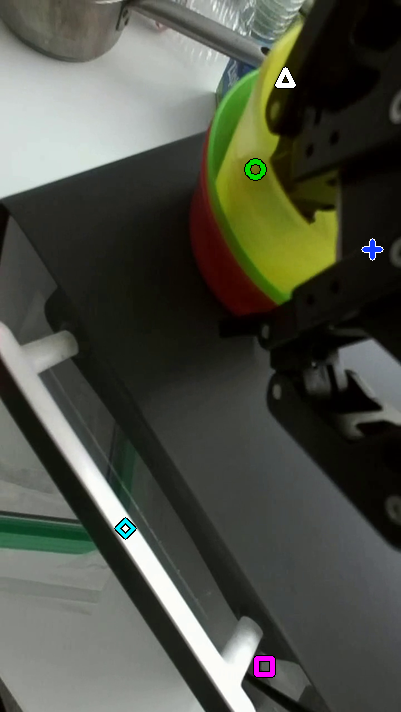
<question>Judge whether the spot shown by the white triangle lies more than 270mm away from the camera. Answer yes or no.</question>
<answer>no</answer>
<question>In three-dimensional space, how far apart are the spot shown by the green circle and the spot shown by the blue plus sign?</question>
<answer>about 72mm</answer>
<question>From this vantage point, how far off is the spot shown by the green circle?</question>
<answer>about 133mm</answer>
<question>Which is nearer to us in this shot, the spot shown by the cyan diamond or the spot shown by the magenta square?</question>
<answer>the spot shown by the cyan diamond</answer>
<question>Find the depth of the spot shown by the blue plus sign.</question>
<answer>about 75mm</answer>
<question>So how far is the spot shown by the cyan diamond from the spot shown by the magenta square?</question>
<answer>about 133mm</answer>
